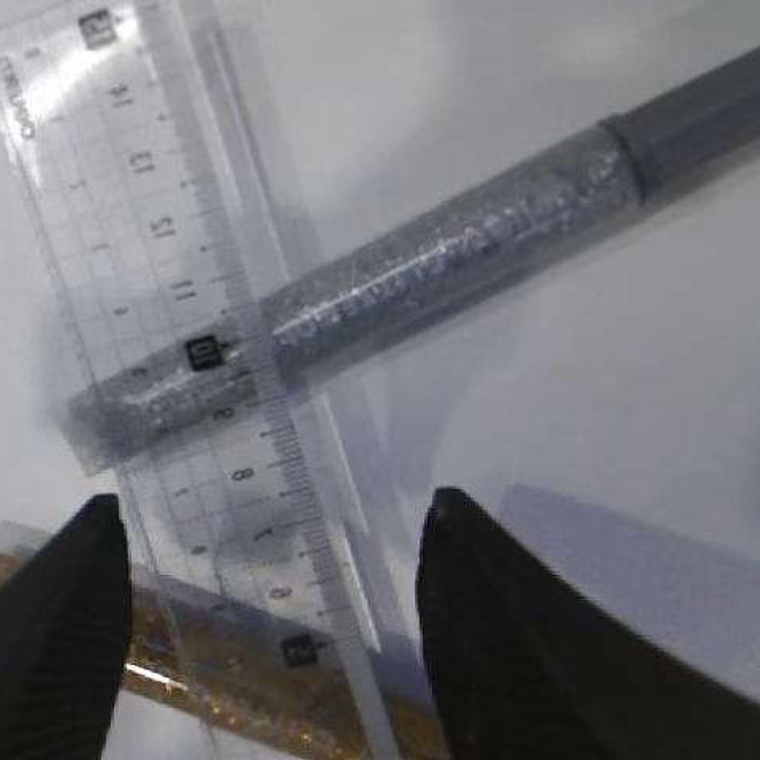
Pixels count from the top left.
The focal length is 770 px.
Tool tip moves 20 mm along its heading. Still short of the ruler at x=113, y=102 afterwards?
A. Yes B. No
A
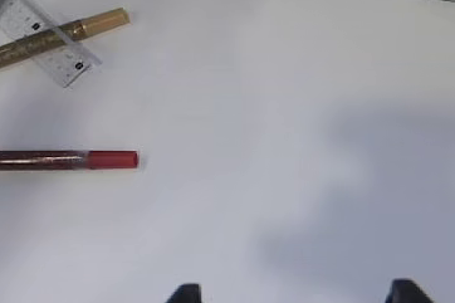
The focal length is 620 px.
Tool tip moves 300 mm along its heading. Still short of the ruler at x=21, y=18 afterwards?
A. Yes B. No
A
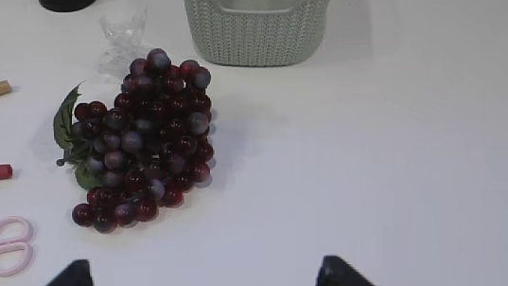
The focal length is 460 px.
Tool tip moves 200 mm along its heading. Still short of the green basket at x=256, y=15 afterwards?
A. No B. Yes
B
